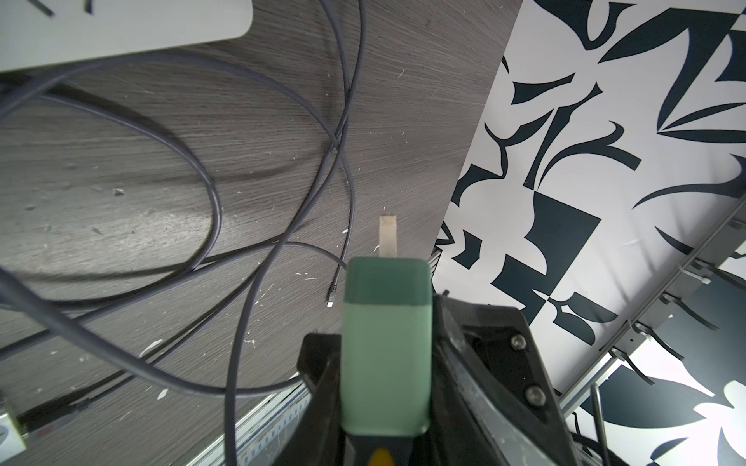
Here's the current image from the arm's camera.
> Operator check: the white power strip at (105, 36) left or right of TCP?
left
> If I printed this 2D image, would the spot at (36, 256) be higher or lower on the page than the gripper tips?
higher
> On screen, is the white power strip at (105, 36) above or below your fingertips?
above
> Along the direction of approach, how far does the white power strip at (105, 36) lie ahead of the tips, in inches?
2.4
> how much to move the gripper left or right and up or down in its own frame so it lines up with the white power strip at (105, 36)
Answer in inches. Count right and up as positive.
(-4.3, 4.1)
